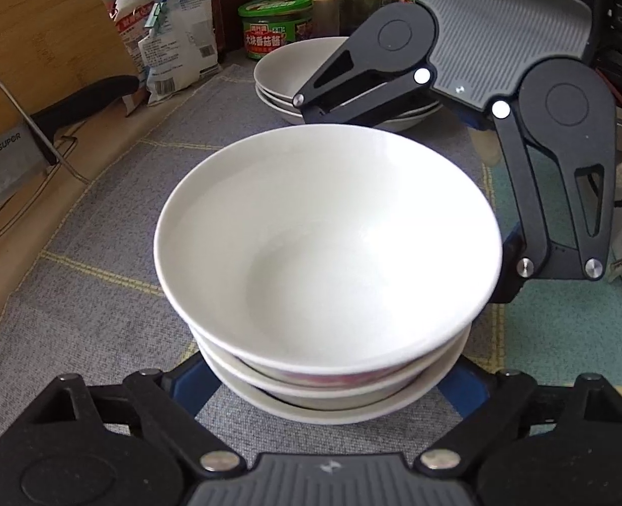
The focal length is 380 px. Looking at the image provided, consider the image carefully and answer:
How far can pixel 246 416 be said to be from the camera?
0.161 m

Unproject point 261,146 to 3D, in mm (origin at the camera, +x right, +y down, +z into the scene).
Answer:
(-20, -42, 143)

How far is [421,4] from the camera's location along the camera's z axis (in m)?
0.143

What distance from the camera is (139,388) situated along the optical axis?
8.5 cm

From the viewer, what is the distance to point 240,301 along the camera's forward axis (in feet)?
0.441

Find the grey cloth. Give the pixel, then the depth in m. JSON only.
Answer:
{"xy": [98, 235], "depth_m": 0.246}

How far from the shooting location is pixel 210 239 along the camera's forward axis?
0.438ft

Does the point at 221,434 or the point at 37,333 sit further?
the point at 37,333

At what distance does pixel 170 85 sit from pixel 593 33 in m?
0.420

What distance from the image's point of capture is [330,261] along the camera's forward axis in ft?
0.505

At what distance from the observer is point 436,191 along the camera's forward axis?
0.134 metres

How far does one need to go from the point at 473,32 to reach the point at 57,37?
0.334 m

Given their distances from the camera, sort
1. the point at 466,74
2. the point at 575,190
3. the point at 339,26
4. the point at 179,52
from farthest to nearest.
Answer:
the point at 339,26
the point at 179,52
the point at 466,74
the point at 575,190

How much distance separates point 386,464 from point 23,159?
12.05 inches

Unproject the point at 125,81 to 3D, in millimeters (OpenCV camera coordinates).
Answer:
(-177, -162, 299)

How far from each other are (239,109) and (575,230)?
0.333 m

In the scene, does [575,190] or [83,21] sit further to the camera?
[83,21]

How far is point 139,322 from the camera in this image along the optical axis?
0.644ft
